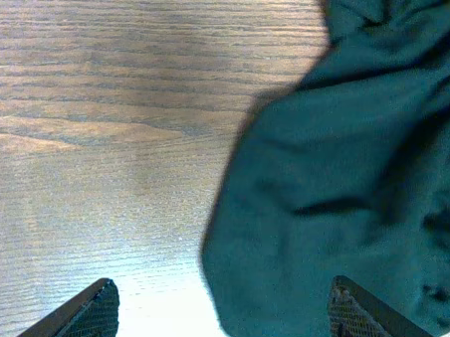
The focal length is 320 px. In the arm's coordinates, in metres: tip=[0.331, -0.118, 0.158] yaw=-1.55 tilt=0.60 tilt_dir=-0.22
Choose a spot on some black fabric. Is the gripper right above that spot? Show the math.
Black fabric: at (376, 190)
Going straight down, the gripper lands at: (180, 247)
Error right in the image: about 0.172 m
Error up in the image: about 0.048 m
Image right, in the arm's axes = (cos(yaw), sin(yaw)) = (cos(-1.55), sin(-1.55)) = (0.021, -1.000)
Image up, in the arm's axes = (-sin(yaw), cos(yaw)) = (1.000, 0.021)
Move = error right * image right + error up * image up = 0.172 * (0.021, -1.000) + 0.048 * (1.000, 0.021) = (0.052, -0.171) m
Target = tip + move = (0.331, -0.118) + (0.052, -0.171) = (0.383, -0.289) m
Distance to move = sqrt(0.052^2 + (-0.171)^2) = 0.179 m
Lined up (within 0.02 m)? 0.179 >= 0.02, so no
